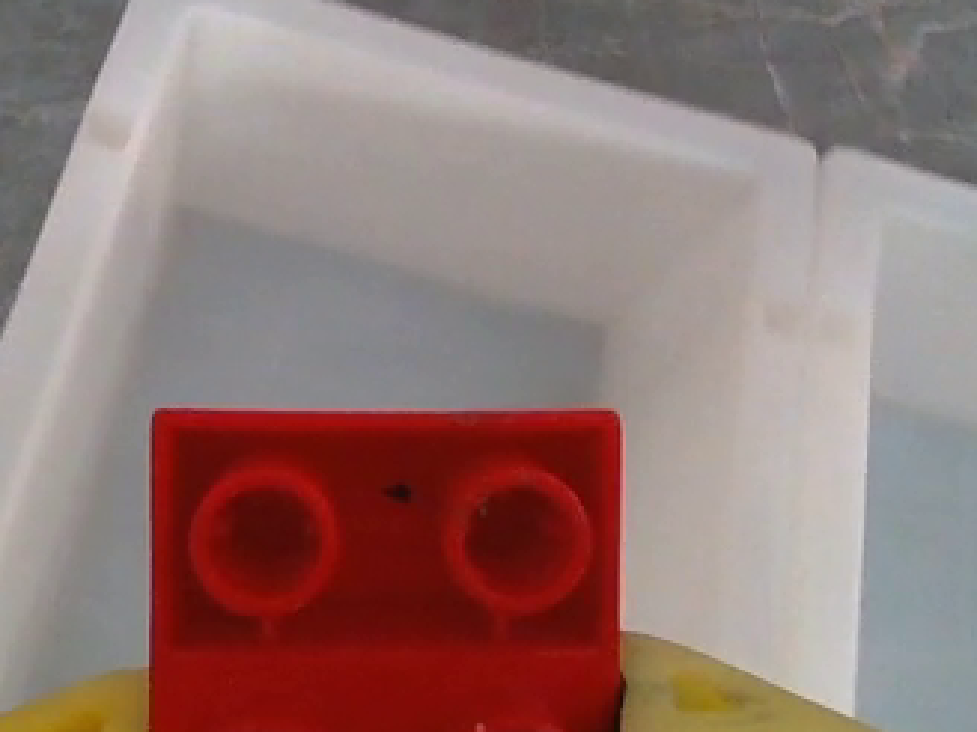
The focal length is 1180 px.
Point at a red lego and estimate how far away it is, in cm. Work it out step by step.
Position in the image: (382, 641)
Edges: (150, 703), (618, 703)
Size in the image = 618 - 150 = 468 px
True size: about 3.1 cm
Depth = focal length * true size / size in the image = 1180 * 3.1 / 468 = 7.8 cm
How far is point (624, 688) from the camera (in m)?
0.082
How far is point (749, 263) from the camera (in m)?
0.193
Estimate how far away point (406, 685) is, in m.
0.076
